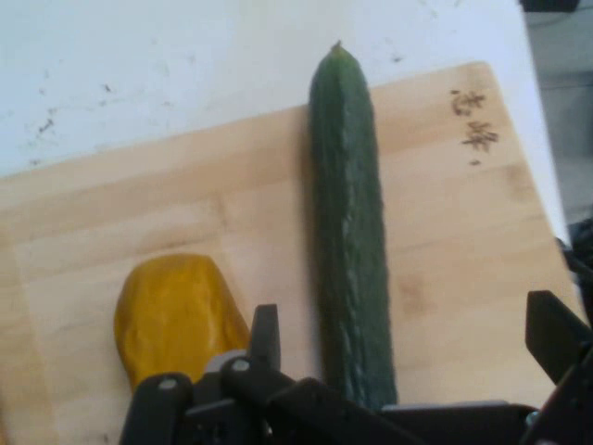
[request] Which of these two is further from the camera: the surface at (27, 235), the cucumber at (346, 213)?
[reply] Looks like the surface at (27, 235).
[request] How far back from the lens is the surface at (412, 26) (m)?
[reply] 0.361 metres from the camera.
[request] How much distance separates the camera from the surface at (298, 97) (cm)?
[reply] I'd estimate 35.2 centimetres.
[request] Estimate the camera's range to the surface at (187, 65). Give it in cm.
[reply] Roughly 36.5 centimetres from the viewpoint.
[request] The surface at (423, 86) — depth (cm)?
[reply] Looks like 34.5 centimetres.
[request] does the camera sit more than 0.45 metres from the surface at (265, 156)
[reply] nope
